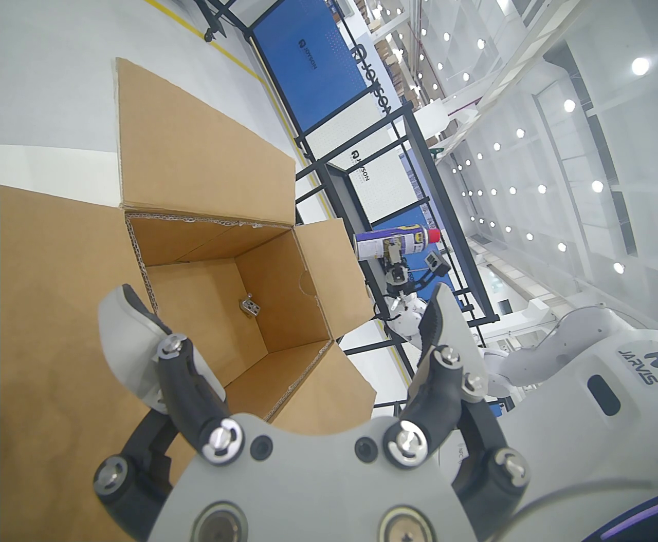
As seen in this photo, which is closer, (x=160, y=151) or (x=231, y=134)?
(x=160, y=151)

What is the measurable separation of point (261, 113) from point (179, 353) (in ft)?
9.662

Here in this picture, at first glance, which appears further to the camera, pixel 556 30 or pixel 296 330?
pixel 556 30

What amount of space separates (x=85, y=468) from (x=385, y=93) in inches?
138.40

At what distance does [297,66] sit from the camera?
2784 millimetres

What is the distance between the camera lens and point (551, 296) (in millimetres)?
4329

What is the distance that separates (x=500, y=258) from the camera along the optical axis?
17.603 ft

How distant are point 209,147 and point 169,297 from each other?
0.222 m

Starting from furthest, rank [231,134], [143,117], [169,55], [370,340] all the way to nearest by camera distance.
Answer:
[370,340] → [169,55] → [231,134] → [143,117]

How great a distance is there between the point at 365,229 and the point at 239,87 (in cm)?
210.6

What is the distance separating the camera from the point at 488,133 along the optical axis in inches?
188.85

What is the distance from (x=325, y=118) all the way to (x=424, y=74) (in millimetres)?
3259

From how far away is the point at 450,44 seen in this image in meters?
4.204

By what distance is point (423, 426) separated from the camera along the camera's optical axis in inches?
2.45

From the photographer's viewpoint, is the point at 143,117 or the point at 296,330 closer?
the point at 143,117

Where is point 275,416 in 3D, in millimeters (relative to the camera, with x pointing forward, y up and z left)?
(254, -148, 41)

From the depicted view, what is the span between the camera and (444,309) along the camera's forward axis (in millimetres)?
98

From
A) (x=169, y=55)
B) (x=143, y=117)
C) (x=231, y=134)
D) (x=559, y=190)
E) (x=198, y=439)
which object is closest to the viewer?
(x=198, y=439)

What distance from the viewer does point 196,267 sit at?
0.418 meters

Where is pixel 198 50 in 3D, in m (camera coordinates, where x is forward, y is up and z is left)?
(1.861, 1.820, 0.942)

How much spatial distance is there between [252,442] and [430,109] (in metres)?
5.127

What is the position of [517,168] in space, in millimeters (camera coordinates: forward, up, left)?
(4531, 2075, -3911)

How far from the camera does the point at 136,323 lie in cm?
8.1
